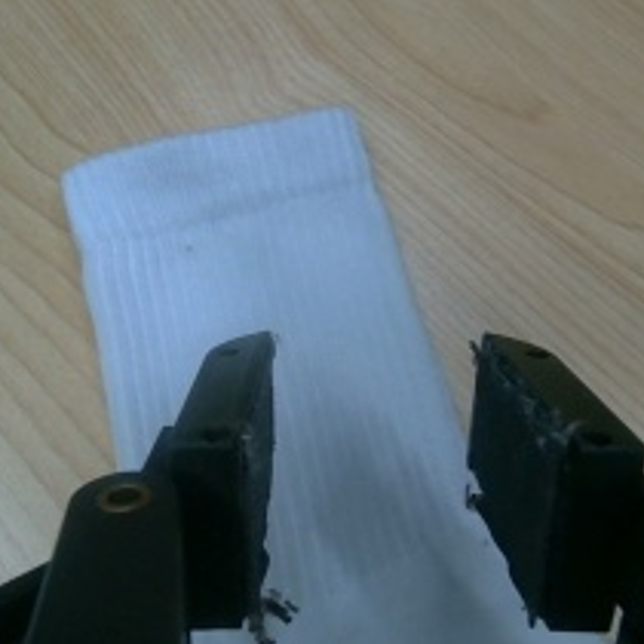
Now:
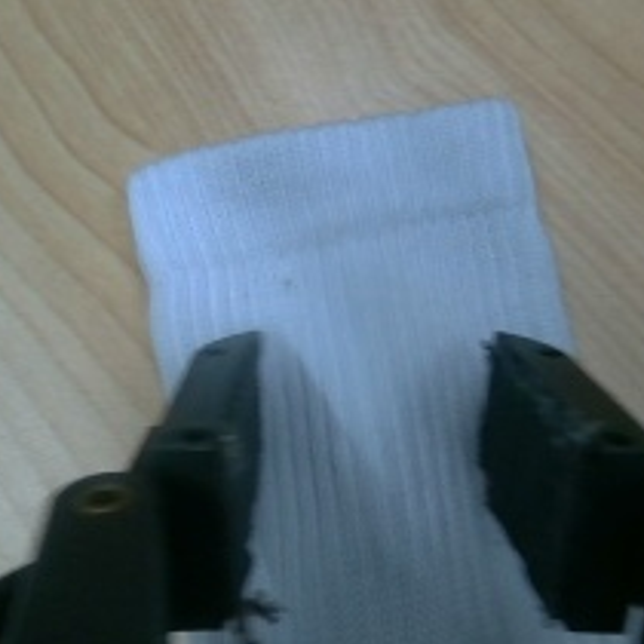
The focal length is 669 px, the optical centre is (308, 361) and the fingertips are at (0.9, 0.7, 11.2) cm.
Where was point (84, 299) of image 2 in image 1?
[43, 267]
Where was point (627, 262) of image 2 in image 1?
[453, 213]
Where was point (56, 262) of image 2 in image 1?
[20, 242]
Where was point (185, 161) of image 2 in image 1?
[106, 159]
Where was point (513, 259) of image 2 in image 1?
[359, 221]
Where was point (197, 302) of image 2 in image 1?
[119, 264]
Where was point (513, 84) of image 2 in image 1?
[365, 93]
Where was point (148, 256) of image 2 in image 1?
[80, 230]
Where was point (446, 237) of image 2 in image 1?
[307, 209]
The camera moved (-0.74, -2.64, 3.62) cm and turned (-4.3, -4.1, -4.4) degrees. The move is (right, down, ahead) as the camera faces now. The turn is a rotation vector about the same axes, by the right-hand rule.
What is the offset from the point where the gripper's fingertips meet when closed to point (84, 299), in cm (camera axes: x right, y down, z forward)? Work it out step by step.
Same point in image 1: (43, 267)
Lens distortion: small
With the camera's turn undone = (43, 267) rotated by (4.3, 4.1, 4.4) degrees = (103, 200)
Disparity in y = 200 - 299 = -99 px
Pixels from centre = 200 - 361 = -161 px
Depth = (focal length * move down - pixels from centre * move ahead) / disparity = (669 * (-2.64) - (-161) * 3.62) / (-99) = (-1766.16 - (-582.82)) / (-99) = -1183.34 / (-99) = 12.0 cm
Right of the camera = (x - centre x) * depth / focal length = (84 - 308) * 12.0 / 669 = -4.0 cm
Down from the camera = (y - centre y) * depth / focal length = (299 - 361) * 12.0 / 669 = -1.1 cm
Offset = (right, down, depth) - fingertips = (-4.0, -1.1, 12.0) - (0.9, 0.7, 11.2) = (-4.9, -1.8, 0.8) cm
Between the fingers? maybe
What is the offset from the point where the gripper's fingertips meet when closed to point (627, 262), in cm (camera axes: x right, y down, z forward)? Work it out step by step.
Same point in image 1: (453, 213)
Lens distortion: small
With the camera's turn undone = (453, 213) rotated by (4.3, 4.1, 4.4) degrees = (521, 170)
Disparity in x = 521 - 627 = -106 px
Pixels from centre = 521 - 308 = 213 px
Depth = (focal length * move right - pixels from centre * move ahead) / disparity = (669 * (-0.74) - 213 * 3.62) / (-106) = (-495.06 - 771.06) / (-106) = -1266.12 / (-106) = 11.9 cm
Right of the camera = (x - centre x) * depth / focal length = (627 - 308) * 11.9 / 669 = 5.7 cm
Down from the camera = (y - centre y) * depth / focal length = (262 - 361) * 11.9 / 669 = -1.8 cm
Offset = (right, down, depth) - fingertips = (5.7, -1.8, 11.9) - (0.9, 0.7, 11.2) = (4.8, -2.5, 0.7) cm
Between the fingers? no
